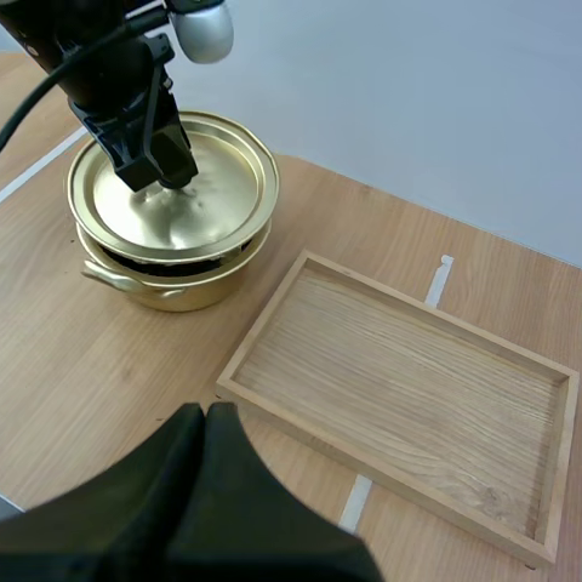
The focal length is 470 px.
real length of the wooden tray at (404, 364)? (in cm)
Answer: approximately 25.9 cm
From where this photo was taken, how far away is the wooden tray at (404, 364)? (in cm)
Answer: approximately 40.1 cm
